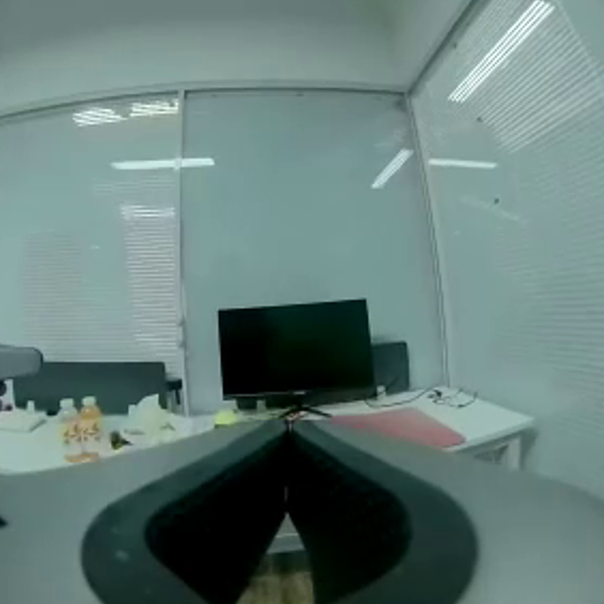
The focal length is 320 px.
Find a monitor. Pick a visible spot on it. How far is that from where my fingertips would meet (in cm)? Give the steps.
Where the fingertips would meet: at (265, 418), depth: about 10.7 cm
Monitor: at (294, 350), depth: about 128.4 cm
Ahead = object depth - fingertip depth = 128.4 - 10.7 = 117.7 cm
Right of the fingertips: about 4.5 cm
Down from the fingertips: about 28.8 cm
Distance = sqrt(ahead^2 + right^2 + down^2) = sqrt(117.7^2 + 4.5^2 + 28.8^2) = 121.3 cm
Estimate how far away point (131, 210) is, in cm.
148.1
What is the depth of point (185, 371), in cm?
139.3
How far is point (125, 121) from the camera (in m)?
1.54
